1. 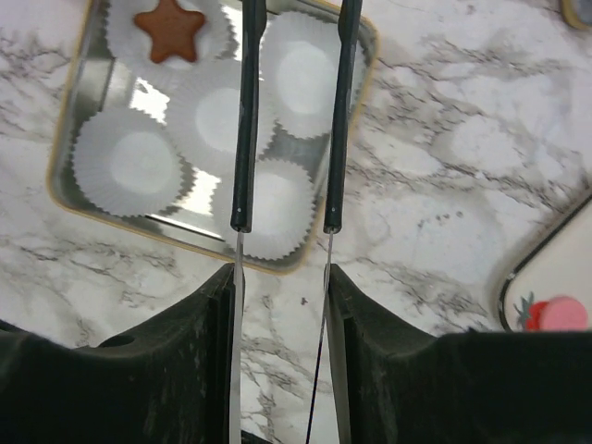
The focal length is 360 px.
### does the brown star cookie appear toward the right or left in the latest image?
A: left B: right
A

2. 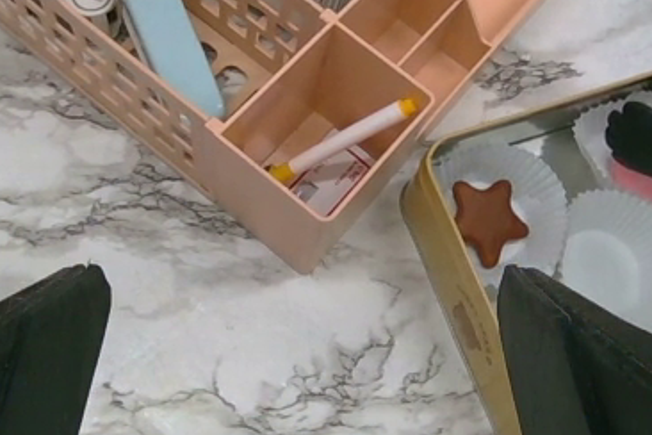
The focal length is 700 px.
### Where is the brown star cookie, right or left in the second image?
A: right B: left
A

